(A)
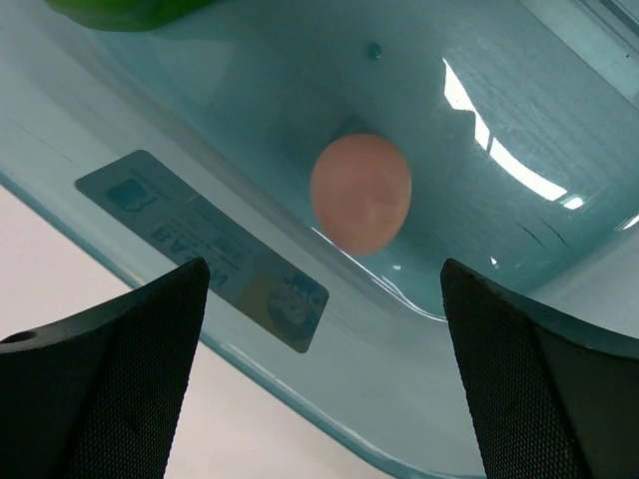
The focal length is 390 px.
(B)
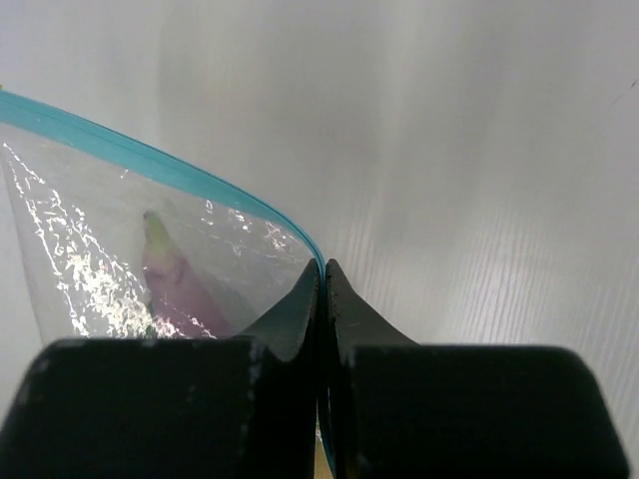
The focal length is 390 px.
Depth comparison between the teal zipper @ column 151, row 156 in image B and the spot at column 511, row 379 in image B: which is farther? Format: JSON {"result": "teal zipper @ column 151, row 156 in image B"}
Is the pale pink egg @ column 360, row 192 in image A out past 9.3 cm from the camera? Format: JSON {"result": true}
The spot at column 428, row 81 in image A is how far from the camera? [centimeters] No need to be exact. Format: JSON {"result_cm": 18}
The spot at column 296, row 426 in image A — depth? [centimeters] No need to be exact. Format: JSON {"result_cm": 29}
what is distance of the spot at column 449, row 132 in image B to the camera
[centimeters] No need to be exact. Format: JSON {"result_cm": 26}
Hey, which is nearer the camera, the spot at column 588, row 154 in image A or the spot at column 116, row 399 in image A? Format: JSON {"result": "spot at column 116, row 399 in image A"}
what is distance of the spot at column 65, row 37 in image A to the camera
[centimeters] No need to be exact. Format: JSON {"result_cm": 20}
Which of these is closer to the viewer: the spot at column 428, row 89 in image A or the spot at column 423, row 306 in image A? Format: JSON {"result": "spot at column 428, row 89 in image A"}
